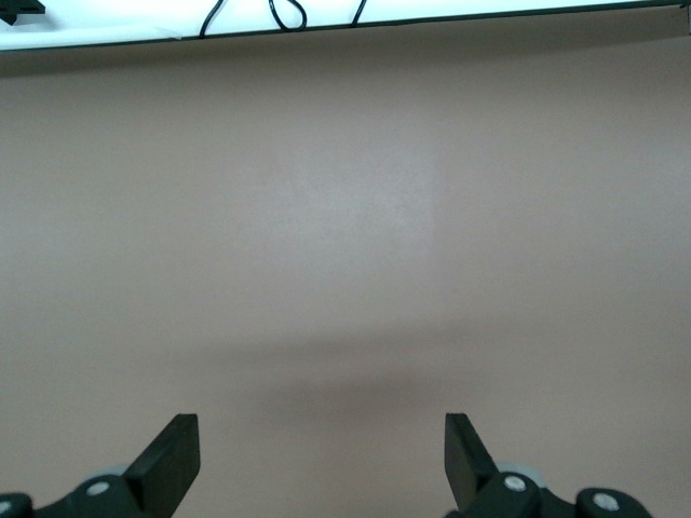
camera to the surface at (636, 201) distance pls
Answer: 23.3 in
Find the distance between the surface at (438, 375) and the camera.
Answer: 23.6 in
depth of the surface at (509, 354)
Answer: 23.6 in
